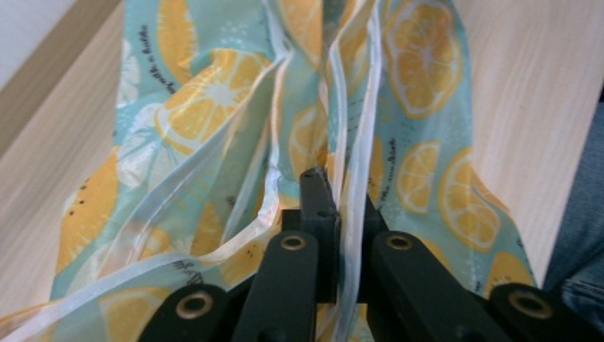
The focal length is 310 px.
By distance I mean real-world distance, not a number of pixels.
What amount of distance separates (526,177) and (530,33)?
0.11 metres

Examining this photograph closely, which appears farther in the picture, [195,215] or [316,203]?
[195,215]

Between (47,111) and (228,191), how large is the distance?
19.1cm

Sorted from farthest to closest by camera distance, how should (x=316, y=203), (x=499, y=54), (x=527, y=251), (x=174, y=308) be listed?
(x=499, y=54) → (x=527, y=251) → (x=316, y=203) → (x=174, y=308)

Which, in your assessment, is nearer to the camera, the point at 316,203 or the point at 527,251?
the point at 316,203

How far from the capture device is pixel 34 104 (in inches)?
9.37

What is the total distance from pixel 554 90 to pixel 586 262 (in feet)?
0.43

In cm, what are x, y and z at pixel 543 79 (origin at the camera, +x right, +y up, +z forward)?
(15.8, 6.0, 20.1)

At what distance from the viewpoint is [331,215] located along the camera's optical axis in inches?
3.18

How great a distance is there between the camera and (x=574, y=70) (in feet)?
0.66

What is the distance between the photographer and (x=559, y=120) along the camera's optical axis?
19.0cm

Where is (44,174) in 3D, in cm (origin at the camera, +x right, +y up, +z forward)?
(-18.5, -0.2, 22.1)

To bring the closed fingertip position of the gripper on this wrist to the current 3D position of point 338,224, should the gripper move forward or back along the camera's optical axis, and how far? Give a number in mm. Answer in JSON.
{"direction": "back", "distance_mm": 32}

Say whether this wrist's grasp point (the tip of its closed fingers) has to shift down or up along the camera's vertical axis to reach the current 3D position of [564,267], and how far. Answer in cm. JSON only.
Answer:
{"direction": "down", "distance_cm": 6.4}

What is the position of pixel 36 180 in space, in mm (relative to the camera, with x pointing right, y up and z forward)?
(-190, -6, 220)

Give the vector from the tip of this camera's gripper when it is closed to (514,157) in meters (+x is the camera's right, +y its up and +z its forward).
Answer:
(0.119, 0.016, 0.072)

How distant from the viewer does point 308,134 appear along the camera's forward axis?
135 mm

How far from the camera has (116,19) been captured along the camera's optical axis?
259 mm

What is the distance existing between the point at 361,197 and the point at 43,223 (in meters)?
0.23

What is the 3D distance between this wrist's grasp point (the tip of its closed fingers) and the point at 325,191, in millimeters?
20

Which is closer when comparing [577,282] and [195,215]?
[195,215]

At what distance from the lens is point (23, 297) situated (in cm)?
19.5

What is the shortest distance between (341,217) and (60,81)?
27.2 centimetres

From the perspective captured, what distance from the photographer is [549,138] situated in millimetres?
187

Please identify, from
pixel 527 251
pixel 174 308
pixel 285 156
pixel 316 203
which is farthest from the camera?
pixel 527 251

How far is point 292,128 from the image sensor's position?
13.4 cm

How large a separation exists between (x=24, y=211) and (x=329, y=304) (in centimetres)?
23.9
